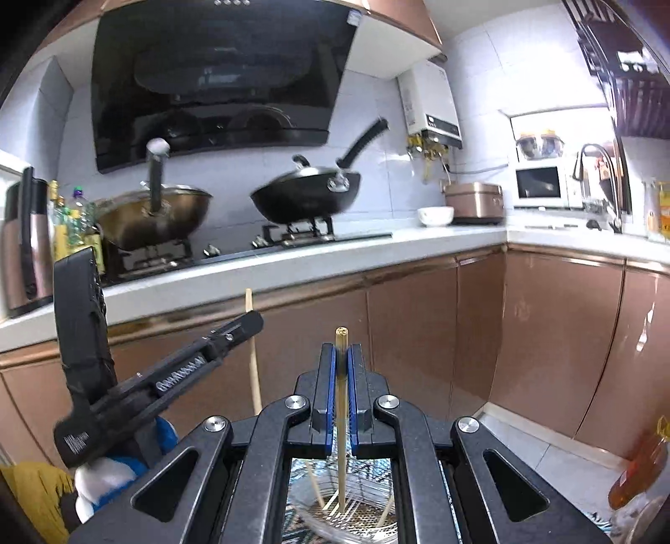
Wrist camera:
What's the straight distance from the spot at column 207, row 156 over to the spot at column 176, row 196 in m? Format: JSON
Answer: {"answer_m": 0.45}
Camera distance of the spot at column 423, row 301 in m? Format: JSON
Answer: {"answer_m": 0.56}
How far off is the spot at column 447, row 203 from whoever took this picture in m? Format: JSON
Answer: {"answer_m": 1.23}
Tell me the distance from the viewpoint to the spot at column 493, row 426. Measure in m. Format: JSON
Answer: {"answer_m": 0.84}
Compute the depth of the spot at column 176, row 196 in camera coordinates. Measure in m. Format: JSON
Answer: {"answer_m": 0.44}
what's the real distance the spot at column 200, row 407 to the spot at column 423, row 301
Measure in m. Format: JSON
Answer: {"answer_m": 0.50}
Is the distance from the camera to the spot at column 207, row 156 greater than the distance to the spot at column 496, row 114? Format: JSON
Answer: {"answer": false}
